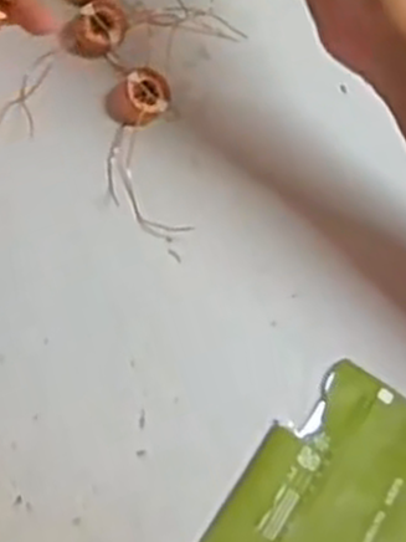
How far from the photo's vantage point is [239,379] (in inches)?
15.70

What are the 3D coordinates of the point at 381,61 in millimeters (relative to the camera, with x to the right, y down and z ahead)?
(62, -73, 333)

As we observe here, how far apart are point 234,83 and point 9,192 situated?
0.119 m

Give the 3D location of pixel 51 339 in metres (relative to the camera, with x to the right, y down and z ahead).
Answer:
(-0.062, 0.028, 0.393)

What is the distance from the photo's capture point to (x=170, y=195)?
423mm

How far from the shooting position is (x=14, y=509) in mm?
367

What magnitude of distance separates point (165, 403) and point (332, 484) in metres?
0.070

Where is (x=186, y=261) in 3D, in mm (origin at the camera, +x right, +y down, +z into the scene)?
(-7, -4, 414)

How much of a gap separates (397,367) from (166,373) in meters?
0.096

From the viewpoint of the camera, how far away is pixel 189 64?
448 mm

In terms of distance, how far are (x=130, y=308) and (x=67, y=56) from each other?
0.408ft

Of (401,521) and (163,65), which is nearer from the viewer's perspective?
(401,521)

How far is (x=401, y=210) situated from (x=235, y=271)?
80 mm

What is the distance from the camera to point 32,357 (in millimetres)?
389

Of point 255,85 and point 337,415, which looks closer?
point 337,415

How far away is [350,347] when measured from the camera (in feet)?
1.354

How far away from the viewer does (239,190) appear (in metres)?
0.431

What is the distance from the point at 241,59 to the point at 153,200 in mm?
88

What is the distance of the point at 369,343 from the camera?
16.33 inches

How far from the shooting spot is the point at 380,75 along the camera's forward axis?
1.112 ft

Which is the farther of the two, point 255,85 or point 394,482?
point 255,85
